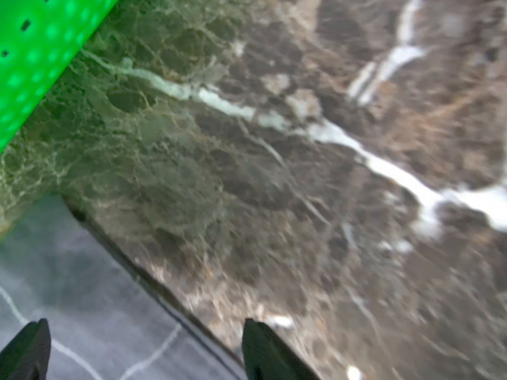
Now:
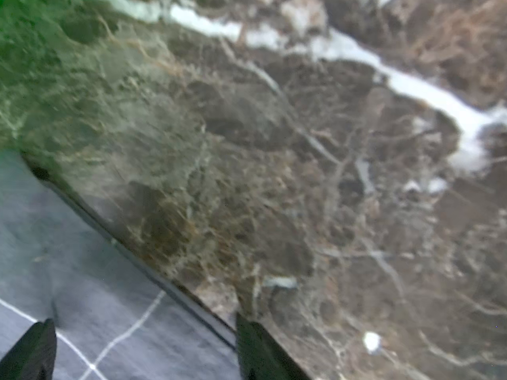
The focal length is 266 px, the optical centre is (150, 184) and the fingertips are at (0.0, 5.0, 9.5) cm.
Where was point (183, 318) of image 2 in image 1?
[196, 349]
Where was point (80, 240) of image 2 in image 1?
[109, 277]
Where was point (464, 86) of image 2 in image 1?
[422, 171]
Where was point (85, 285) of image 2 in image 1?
[112, 317]
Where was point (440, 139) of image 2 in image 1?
[406, 210]
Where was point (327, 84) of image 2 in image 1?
[320, 161]
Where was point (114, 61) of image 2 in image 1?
[149, 128]
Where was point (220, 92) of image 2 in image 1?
[236, 160]
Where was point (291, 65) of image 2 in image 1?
[292, 144]
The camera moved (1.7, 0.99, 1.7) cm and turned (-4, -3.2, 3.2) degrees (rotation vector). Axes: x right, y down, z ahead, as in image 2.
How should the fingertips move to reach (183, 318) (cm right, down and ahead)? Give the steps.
In image 1: (196, 349)
Lens distortion: small
Corrected for the turn = (196, 349) rotated by (4, 3.2, -3.2) degrees = (218, 323)
Disparity in x = 218 - 183 = 35 px
Pixels from centre = 218 - 150 = 68 px
Depth = (focal length * move right - pixels from centre * move ahead) / disparity = (266 * 1.7 - 68 * 1.7) / 35 = (452.2 - 115.6) / 35 = 336.6 / 35 = 9.6 cm
Right of the camera: about 1.2 cm
Down from the camera: about 4.5 cm
From the fingertips = (right, down, depth) - fingertips = (1.2, 4.5, 9.6) - (0.0, 5.0, 9.5) = (1.2, -0.5, 0.1) cm
Between the fingers? yes
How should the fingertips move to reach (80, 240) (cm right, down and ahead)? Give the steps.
In image 1: (109, 277)
Lens distortion: small
Corrected for the turn = (109, 277) rotated by (4, 3.2, -3.2) degrees = (129, 258)
Disparity in x = 129 - 80 = 49 px
Pixels from centre = 129 - 150 = -21 px
Depth = (focal length * move right - pixels from centre * move ahead) / disparity = (266 * 1.7 - (-21) * 1.7) / 49 = (452.2 - (-35.7)) / 49 = 487.9 / 49 = 10.0 cm
Right of the camera = (x - centre x) * depth / focal length = (80 - 150) * 10.0 / 266 = -2.6 cm
Down from the camera = (y - centre y) * depth / focal length = (240 - 184) * 10.0 / 266 = 2.1 cm
From the fingertips = (right, down, depth) - fingertips = (-2.6, 2.1, 10.0) - (0.0, 5.0, 9.5) = (-2.6, -2.9, 0.5) cm
Between the fingers? no
